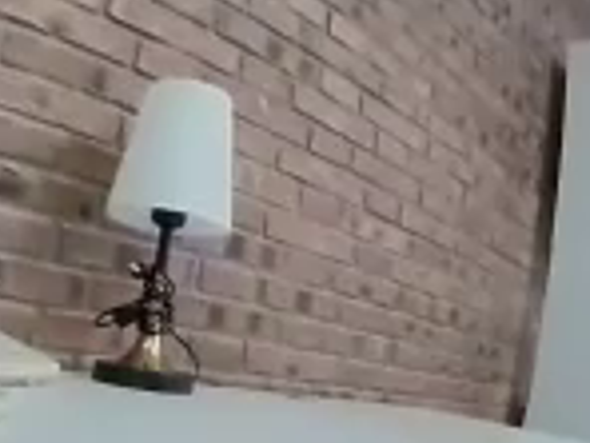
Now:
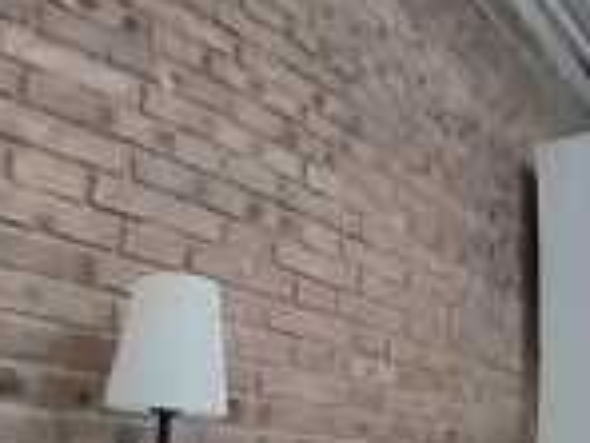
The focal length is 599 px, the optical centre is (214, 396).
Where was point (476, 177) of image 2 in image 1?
[504, 62]
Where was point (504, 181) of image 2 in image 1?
[532, 73]
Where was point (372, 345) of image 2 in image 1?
[383, 208]
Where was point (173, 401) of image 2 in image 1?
[177, 203]
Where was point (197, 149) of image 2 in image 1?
out of view
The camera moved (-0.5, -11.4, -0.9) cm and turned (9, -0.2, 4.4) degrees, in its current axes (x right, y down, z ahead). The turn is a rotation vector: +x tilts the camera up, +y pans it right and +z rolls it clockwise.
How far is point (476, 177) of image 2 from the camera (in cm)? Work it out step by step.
Same point in image 1: (504, 62)
Lens distortion: too large to triangulate
Estimated depth ~ 152.0 cm
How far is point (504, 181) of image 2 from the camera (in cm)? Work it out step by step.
Same point in image 1: (532, 73)
Lens distortion: too large to triangulate
Estimated depth ~ 163.3 cm
